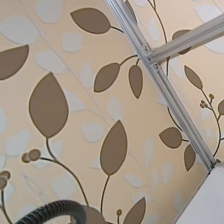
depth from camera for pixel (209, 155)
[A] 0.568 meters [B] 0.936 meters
B
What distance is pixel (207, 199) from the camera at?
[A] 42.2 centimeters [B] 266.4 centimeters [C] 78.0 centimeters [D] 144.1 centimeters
C
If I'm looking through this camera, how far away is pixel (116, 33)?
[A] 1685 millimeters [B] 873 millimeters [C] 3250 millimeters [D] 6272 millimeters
B
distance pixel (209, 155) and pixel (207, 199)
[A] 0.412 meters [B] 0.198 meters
B
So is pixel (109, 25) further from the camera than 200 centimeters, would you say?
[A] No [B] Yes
A
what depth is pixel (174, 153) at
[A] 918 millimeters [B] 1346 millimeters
A
